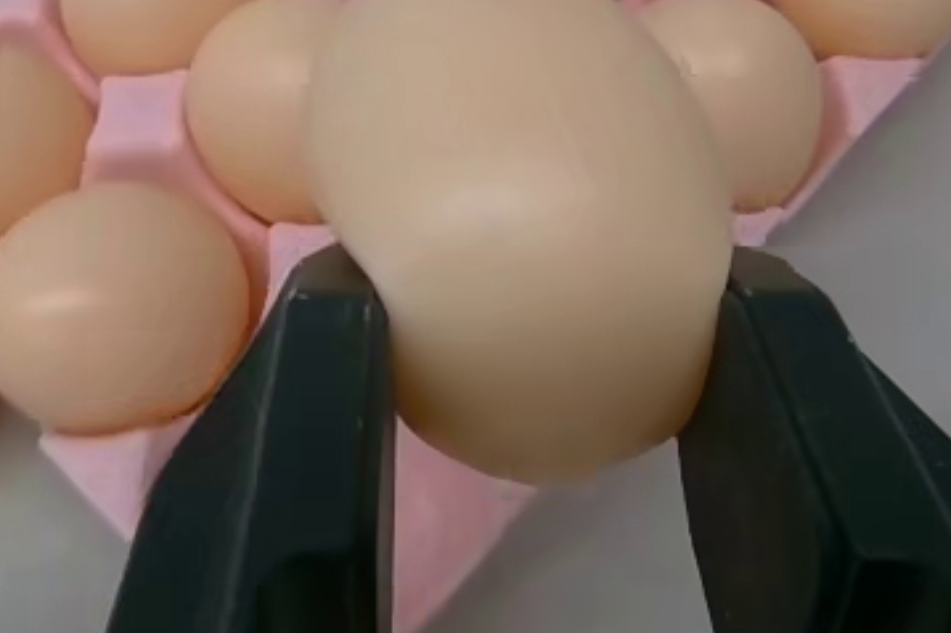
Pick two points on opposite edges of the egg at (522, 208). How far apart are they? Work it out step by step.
Real size ≈ 3.4 cm
Edge pixels: (369, 273), (711, 130)
Size in pixels = sqrt((711 - 369)^2 + (273 - 130)^2) = 371 px
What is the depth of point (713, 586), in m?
0.083
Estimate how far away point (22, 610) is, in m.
0.159
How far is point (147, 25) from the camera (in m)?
0.176
